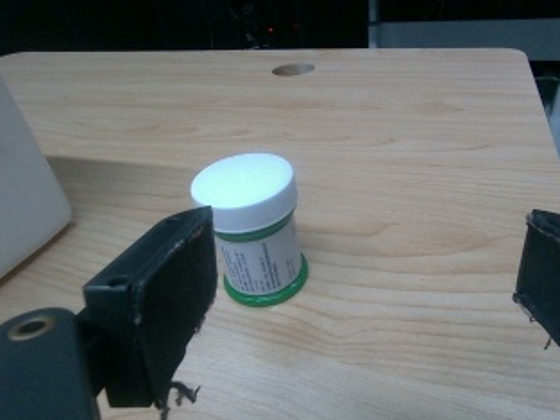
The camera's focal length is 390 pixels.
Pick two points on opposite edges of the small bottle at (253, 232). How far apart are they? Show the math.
Real size ≈ 6.5 cm
Endpoints: (236, 155), (269, 304)
Size in the image = √((269 - 236)² + (304 - 155)²) = 153 px
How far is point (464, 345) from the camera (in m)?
0.15
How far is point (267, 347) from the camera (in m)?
0.15
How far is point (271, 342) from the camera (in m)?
0.15
